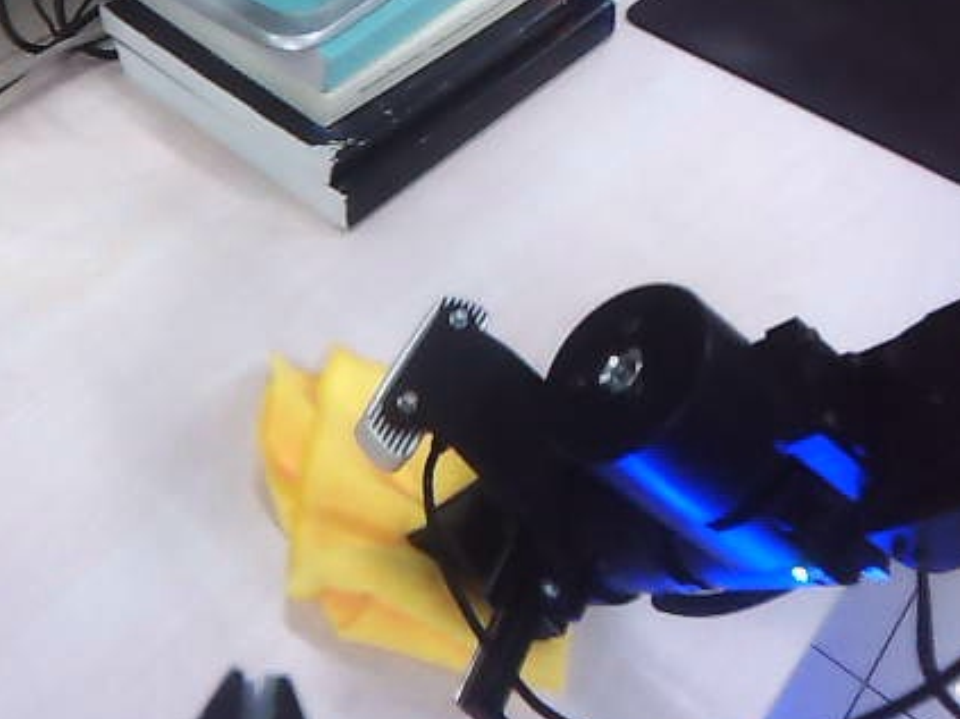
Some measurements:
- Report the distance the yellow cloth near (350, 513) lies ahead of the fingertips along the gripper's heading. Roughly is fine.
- Approx. 0.30 m.
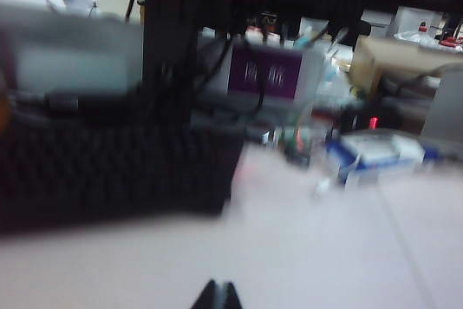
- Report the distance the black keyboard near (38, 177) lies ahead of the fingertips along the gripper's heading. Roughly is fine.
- Approx. 0.29 m.
